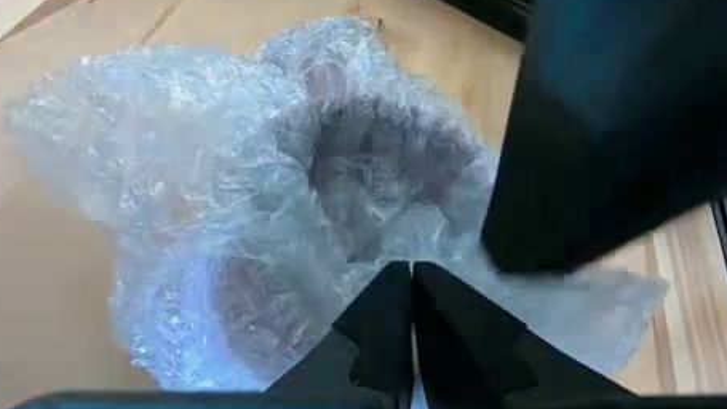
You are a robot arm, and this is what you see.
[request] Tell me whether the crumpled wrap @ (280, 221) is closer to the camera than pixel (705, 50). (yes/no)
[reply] No.
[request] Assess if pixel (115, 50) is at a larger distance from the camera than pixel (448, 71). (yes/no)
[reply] No.
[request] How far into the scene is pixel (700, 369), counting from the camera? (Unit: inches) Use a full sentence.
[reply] Looking through the camera, pixel (700, 369) is about 11.3 inches away.
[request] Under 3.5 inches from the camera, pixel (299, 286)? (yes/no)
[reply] No.
